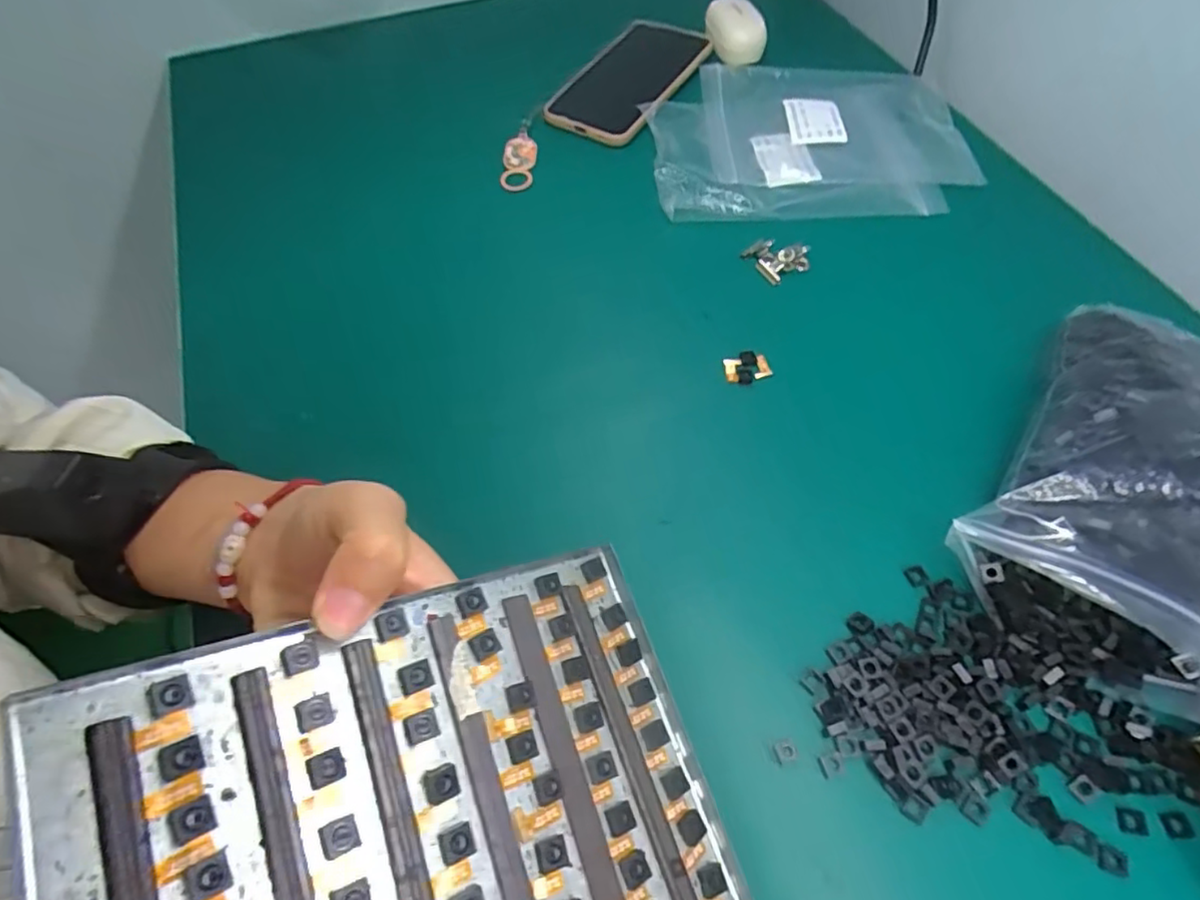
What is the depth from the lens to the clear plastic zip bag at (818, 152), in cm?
48.2
